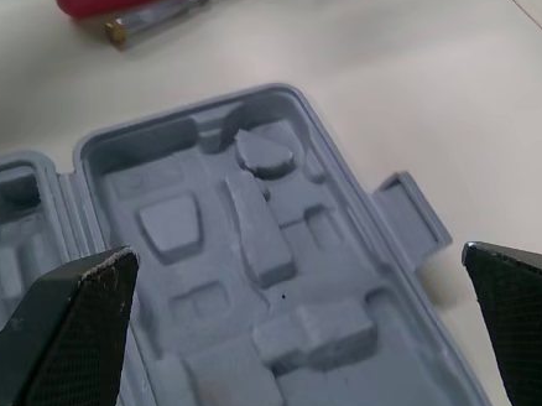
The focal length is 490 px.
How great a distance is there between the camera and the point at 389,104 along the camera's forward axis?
28.3 centimetres

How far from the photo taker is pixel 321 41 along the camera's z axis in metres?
0.31

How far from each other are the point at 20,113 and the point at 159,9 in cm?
10.6

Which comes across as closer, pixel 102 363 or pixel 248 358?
pixel 102 363

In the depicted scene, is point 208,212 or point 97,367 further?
point 208,212

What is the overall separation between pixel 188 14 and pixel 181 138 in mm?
108

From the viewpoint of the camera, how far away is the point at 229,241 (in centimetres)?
22.1

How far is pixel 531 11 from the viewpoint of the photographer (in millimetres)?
348

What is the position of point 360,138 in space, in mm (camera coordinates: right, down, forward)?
(49, -35, 268)

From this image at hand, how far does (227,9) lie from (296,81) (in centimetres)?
7.5

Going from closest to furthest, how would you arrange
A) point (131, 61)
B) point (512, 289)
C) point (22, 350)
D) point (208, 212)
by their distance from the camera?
point (22, 350) < point (512, 289) < point (208, 212) < point (131, 61)

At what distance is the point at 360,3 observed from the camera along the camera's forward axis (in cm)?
33.3

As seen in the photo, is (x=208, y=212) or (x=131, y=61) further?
(x=131, y=61)

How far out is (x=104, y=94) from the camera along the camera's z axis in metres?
0.27

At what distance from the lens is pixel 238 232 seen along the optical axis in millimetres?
222

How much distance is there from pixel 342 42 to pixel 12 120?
0.20 metres

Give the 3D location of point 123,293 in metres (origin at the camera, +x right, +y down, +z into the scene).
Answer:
(-0.028, 0.017, 0.092)

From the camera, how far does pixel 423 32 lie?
0.32m

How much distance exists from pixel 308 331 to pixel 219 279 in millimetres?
45

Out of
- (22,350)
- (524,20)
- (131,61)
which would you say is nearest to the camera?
(22,350)

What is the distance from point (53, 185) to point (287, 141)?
11.4 centimetres

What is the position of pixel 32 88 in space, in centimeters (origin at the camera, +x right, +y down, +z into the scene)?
(-13.2, -6.4, 26.8)

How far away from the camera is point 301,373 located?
193mm
